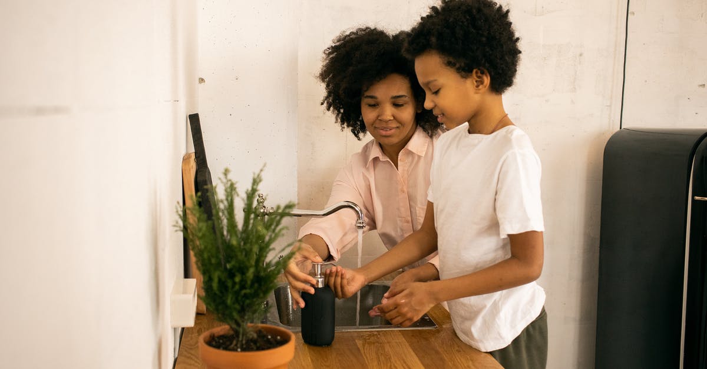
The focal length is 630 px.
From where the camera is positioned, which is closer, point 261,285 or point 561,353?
point 261,285

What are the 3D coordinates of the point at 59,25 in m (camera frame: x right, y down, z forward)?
(-0.13, -0.07, 0.28)

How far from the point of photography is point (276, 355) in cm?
61

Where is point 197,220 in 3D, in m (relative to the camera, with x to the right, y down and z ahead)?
(-0.15, 0.04, 0.62)

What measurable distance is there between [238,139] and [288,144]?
18 centimetres

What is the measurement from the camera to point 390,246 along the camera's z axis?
2.06m

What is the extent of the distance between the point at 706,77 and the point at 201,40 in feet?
6.52

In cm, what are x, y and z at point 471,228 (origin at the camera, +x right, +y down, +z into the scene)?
(25, 9, 135)

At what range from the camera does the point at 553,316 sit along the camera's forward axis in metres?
2.61

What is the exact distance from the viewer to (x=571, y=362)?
8.69ft

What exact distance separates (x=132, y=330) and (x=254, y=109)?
173 cm

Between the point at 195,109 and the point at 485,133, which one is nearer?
the point at 485,133

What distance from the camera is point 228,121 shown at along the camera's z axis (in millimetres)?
2182

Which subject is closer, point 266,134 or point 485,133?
point 485,133

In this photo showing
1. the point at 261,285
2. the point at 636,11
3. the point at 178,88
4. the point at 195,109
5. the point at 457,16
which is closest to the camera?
the point at 261,285

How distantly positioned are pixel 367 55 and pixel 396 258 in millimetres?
653

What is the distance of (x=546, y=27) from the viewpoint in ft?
7.98

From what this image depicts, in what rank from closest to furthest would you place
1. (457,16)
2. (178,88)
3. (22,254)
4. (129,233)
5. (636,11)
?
(22,254) < (129,233) < (178,88) < (457,16) < (636,11)

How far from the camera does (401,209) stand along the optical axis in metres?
1.98

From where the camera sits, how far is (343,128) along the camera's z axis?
2.17m

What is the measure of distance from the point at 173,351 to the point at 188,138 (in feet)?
2.37

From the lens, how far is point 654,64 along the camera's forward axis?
8.29 ft

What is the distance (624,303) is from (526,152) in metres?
1.44
